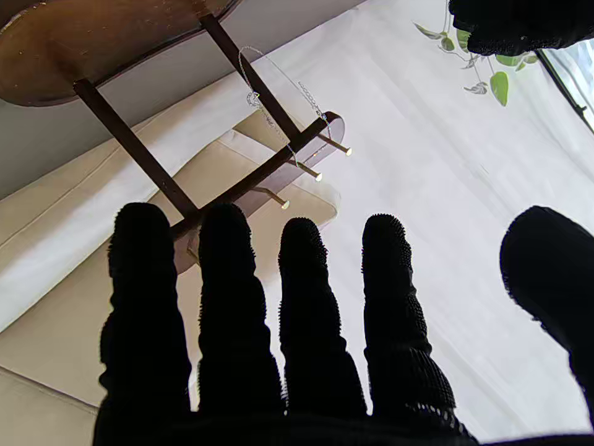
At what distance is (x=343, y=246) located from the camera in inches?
21.54

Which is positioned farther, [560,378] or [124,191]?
[560,378]

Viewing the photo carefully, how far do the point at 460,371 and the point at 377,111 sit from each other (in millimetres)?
486

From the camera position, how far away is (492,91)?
815 millimetres

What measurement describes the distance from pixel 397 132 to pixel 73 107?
0.527m

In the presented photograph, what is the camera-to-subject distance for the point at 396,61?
703 millimetres

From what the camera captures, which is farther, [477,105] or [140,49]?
[477,105]

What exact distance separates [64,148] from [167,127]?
133 mm

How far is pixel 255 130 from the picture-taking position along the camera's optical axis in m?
0.545

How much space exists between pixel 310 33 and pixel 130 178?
42.1 cm

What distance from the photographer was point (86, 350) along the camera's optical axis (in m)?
0.437

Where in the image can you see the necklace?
(253, 99)

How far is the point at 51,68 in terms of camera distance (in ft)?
0.840

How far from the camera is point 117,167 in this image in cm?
46.8

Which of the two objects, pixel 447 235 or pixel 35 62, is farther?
pixel 447 235

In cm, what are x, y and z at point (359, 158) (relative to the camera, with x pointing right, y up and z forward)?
(11.2, 11.5, 60.0)

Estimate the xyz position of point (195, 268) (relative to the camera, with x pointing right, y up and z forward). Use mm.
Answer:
(-137, -61, 457)

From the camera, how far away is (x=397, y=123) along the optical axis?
25.90 inches
